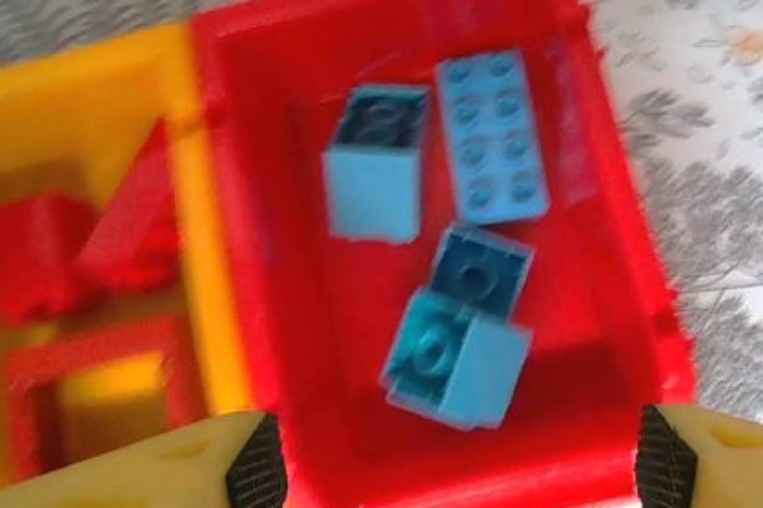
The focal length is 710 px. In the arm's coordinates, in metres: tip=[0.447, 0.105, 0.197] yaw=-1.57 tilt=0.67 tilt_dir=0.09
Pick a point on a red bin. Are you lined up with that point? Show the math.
Red bin: pixel (632, 264)
Where the gripper would land if it went straight down: (486, 378)
Error right in the image ≈ 0.042 m
Error up in the image ≈ 0.032 m
Image right, in the arm's axes = (cos(yaw), sin(yaw)) = (cos(-1.57), sin(-1.57)) = (0.001, -1.000)
Image up, in the arm's axes = (-sin(yaw), cos(yaw)) = (1.000, 0.001)
Move = error right × image right + error up × image up = 0.042 × (0.001, -1.000) + 0.032 × (1.000, 0.001) = (0.032, -0.042) m
New position = tip + move = (0.447, 0.105) + (0.032, -0.042) = (0.479, 0.063) m
Distance to move = √(0.032² + (-0.042)²) = 0.053 m
Lined up (within 0.02 m)? 0.053 ≥ 0.02, so no
